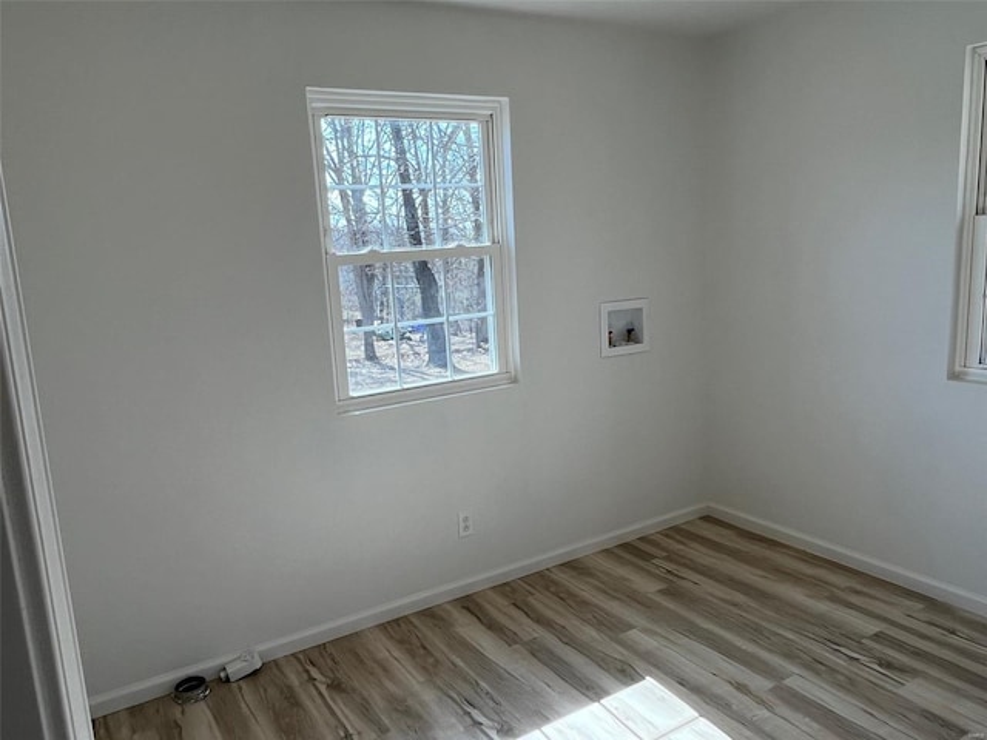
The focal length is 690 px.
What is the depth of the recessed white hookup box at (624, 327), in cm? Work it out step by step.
Endpoints: (624, 300), (624, 354)
Real span ≈ 28.2 cm
Span in the image = 354 − 300 = 54 px
Distance = focal length × real span ÷ span in the image = 690 × 28.2 ÷ 54 = 360.3 cm
